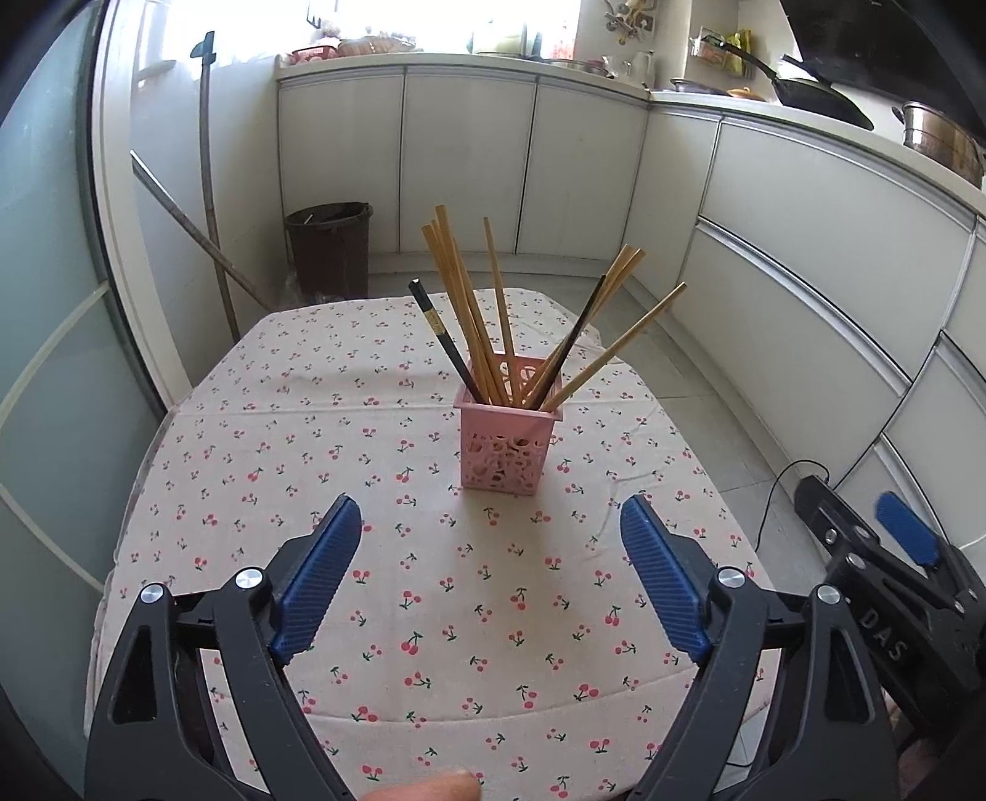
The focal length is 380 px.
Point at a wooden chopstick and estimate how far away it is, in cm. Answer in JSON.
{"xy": [511, 357], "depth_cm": 31.9}
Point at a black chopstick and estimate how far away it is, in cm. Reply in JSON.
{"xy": [436, 321], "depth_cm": 24.4}
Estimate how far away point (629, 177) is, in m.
1.110
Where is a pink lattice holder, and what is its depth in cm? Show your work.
Position in the image: (505, 443)
Opposite edges: (461, 436), (546, 455)
Span in the image = sqrt((546 - 461)^2 + (455 - 436)^2) = 87 px
Actual span: about 6.9 cm
Depth = focal length * actual span / span in the image = 380 * 6.9 / 87 = 30.1 cm
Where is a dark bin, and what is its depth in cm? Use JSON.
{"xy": [330, 237], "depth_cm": 85.1}
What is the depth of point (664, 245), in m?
1.043
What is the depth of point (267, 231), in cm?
90.3
